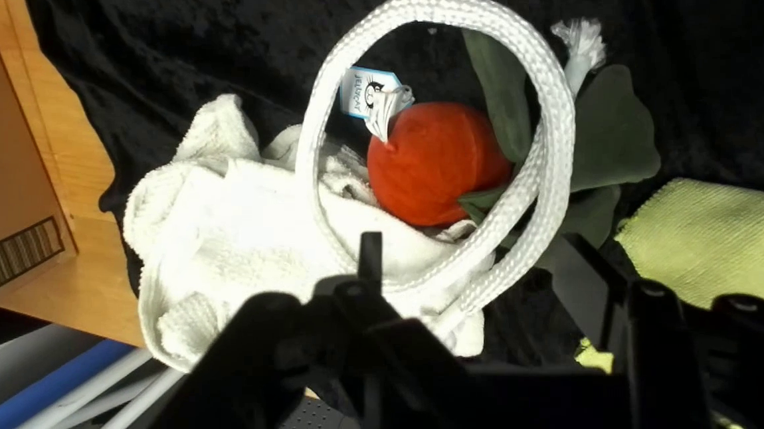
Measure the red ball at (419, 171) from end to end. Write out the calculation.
Physical size ~ 7.2 cm
Opposite edges: (375, 195), (493, 132)
Apparent size = sqrt((493 - 375)**2 + (195 - 132)**2) = 134 px
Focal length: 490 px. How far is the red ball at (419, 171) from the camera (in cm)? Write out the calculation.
Distance = focal length * physical size / apparent size = 490 * 7.2 / 134 = 26.3 cm
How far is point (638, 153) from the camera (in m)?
0.268
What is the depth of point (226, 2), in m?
0.328
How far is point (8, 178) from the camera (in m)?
0.422
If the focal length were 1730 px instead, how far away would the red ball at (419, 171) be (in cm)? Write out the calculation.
Distance = focal length * physical size / apparent size = 1730 * 7.2 / 134 = 93.0 cm
